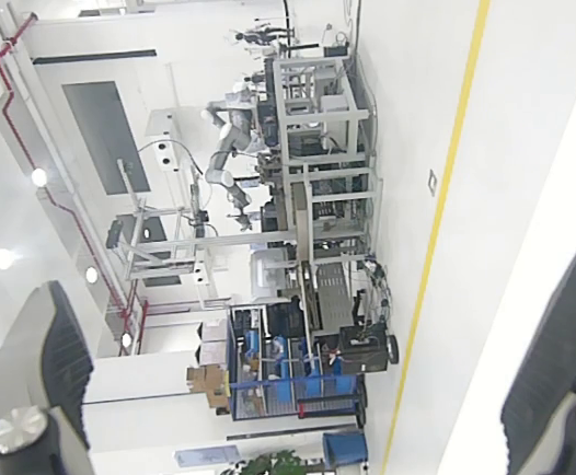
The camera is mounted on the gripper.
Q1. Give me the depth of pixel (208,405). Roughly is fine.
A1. 5.7 meters

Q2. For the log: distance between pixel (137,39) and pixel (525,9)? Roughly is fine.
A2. 5.5 meters

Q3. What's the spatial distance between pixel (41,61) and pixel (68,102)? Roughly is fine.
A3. 0.5 meters

